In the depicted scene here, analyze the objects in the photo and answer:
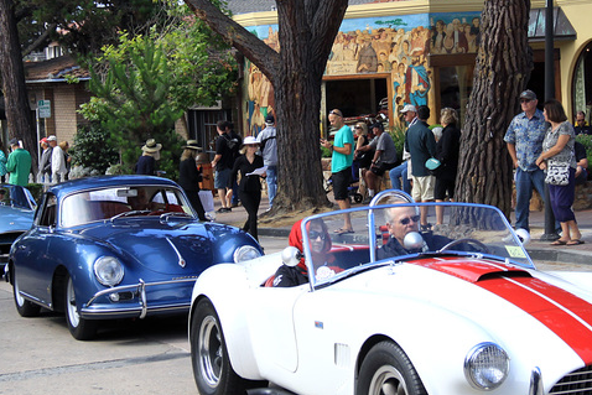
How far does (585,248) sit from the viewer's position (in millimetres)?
13136

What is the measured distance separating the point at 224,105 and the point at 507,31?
1687 centimetres

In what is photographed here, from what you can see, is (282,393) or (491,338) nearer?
(491,338)

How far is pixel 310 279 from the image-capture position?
6074 millimetres

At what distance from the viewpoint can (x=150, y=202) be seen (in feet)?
35.3

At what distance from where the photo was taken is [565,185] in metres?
13.3

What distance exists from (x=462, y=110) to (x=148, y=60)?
766cm

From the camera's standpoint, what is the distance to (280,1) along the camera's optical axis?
19268 mm

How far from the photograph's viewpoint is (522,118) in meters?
13.6

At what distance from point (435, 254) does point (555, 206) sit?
25.4 feet

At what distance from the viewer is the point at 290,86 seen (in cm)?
1944

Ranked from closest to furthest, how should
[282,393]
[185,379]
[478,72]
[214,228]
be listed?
1. [282,393]
2. [185,379]
3. [214,228]
4. [478,72]

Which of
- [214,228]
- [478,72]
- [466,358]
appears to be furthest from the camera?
[478,72]

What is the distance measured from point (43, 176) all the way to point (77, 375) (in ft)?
73.1

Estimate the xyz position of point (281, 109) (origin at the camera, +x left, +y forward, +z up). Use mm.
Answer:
(251, 19557, 1551)

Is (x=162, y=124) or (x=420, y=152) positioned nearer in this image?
(x=420, y=152)

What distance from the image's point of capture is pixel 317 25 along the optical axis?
1941 cm

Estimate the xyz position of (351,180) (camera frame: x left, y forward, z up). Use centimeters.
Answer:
(-102, 2066, 32)

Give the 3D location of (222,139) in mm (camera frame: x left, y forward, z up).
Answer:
(1414, 21340, 1120)

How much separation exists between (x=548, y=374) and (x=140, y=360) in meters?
4.45

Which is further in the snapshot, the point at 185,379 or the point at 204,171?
the point at 204,171

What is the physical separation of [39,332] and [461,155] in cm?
739

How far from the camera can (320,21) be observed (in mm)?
19419
